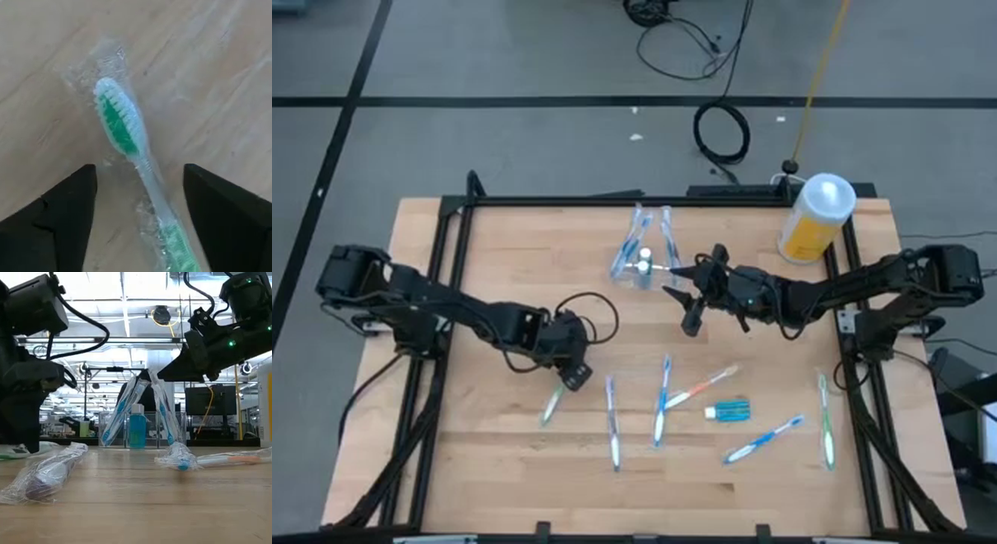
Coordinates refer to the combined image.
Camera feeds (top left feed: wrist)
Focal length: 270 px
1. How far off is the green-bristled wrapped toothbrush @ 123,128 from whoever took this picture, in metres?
0.084 m
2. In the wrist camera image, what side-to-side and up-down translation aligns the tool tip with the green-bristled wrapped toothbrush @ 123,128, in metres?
left: 0.007 m, up: 0.026 m
